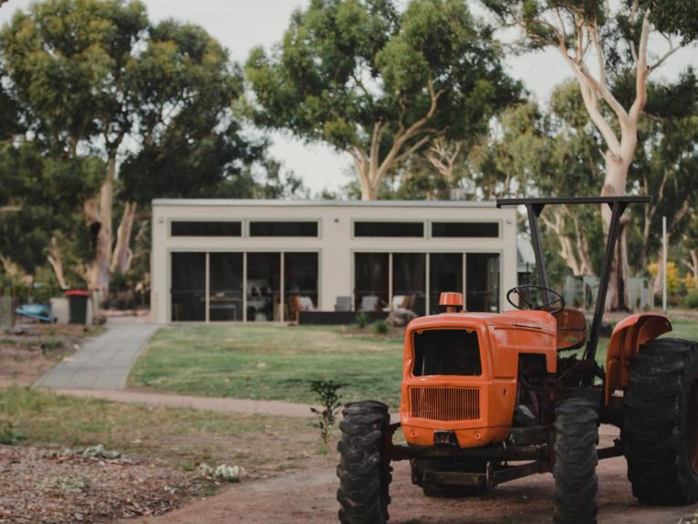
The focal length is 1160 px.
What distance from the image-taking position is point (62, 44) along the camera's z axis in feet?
164

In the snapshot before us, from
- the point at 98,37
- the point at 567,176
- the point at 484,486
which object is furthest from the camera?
the point at 567,176

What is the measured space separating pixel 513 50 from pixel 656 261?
1672 inches

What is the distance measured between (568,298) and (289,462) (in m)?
37.0

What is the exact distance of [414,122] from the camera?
166 ft

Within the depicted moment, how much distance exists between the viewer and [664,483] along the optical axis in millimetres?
7975

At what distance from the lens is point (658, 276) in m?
60.7

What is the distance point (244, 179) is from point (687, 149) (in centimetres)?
2292

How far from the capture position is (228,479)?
10.0 meters

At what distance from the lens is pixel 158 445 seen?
453 inches

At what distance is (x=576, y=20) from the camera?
39587 mm

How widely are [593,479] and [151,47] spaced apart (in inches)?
1832

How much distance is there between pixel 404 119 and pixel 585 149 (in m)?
11.8

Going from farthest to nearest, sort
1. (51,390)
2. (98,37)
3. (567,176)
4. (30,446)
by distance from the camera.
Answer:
(567,176) > (98,37) > (51,390) > (30,446)

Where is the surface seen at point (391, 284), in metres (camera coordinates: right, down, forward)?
(1.46, 0.76, 39.50)

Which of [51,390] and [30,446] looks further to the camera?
[51,390]

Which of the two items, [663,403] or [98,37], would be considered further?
[98,37]

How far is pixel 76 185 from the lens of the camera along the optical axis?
48.1m

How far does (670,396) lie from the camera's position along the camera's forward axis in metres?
8.03

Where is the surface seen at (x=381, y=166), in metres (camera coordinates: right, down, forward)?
(1.42, -4.13, 50.33)

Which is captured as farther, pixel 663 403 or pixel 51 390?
pixel 51 390

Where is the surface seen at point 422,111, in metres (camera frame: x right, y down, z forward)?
(3.21, -6.52, 50.49)

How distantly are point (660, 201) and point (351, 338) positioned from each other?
121ft
